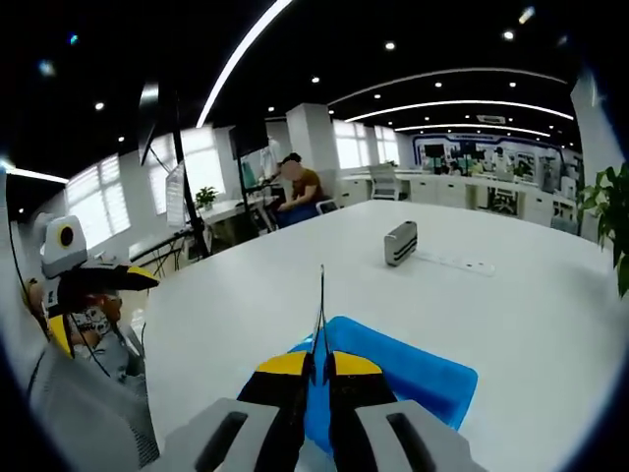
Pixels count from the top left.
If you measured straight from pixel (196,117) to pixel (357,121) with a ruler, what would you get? Roughly 14.2ft.
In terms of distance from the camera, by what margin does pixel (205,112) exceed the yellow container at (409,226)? This image doesn't seem to have a yellow container in it.
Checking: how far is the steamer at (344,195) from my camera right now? I can't spot any steamer.
